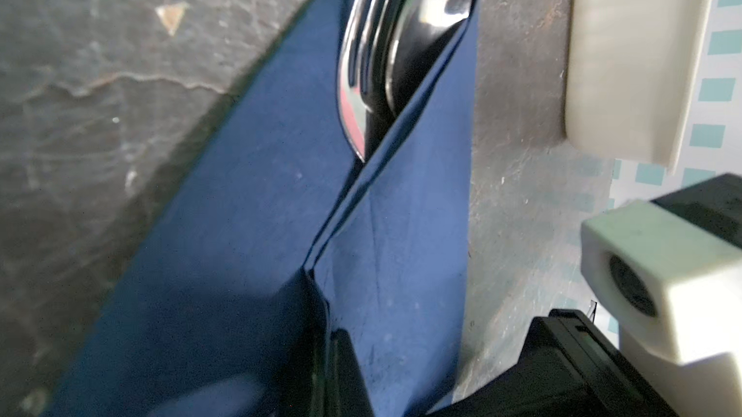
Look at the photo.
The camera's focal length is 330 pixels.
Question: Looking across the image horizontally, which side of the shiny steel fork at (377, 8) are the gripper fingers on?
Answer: left

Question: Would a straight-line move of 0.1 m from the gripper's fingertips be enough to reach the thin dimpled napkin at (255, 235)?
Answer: Yes

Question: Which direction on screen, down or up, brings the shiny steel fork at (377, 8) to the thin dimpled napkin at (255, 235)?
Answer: down

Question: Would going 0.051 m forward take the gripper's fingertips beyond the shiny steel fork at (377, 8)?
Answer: Yes

